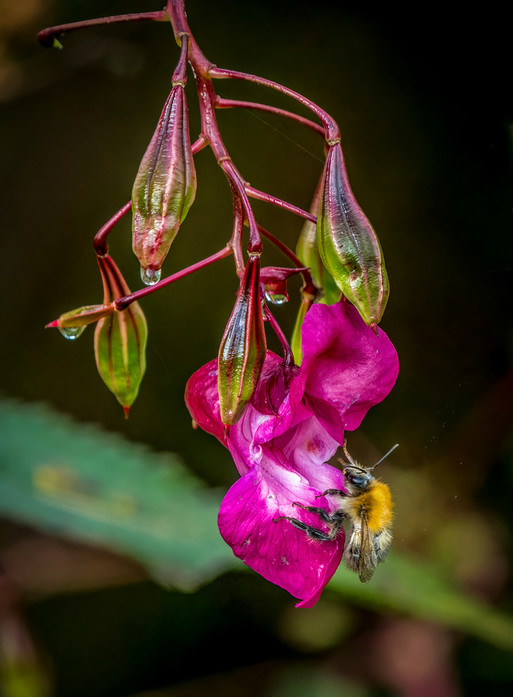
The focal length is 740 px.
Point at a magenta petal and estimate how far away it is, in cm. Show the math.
Position in the image: (281, 535)
Endpoints: (249, 471), (315, 599)
Apparent size = √((315 - 249)² + (599 - 471)²) = 144 px
Real size ≈ 1.4 cm
Distance from the camera = focal length · real size / apparent size = 740 · 1.4 / 144 = 7.2 cm
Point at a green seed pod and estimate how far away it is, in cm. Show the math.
Position in the image: (162, 188)
Endpoints: (146, 282), (181, 83)
Apparent size = √((181 - 146)² + (282 - 83)²) = 202 px
Real size ≈ 1.9 cm
Distance from the camera = focal length · real size / apparent size = 740 · 1.9 / 202 = 7.0 cm
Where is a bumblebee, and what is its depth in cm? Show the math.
Position in the image: (360, 515)
Endpoints: (345, 449), (363, 583)
Apparent size = √((363 - 345)² + (583 - 449)²) = 135 px
Real size ≈ 1.6 cm
Distance from the camera = focal length · real size / apparent size = 740 · 1.6 / 135 = 8.8 cm
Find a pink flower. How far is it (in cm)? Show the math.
Position in the image: (296, 444)
Endpoints: (259, 572), (340, 303)
Apparent size = √((340 - 259)² + (572 - 303)²) = 281 px
Real size ≈ 2.8 cm
Distance from the camera = focal length · real size / apparent size = 740 · 2.8 / 281 = 7.4 cm
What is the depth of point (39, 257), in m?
0.113
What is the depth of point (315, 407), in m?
0.075
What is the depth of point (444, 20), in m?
0.114
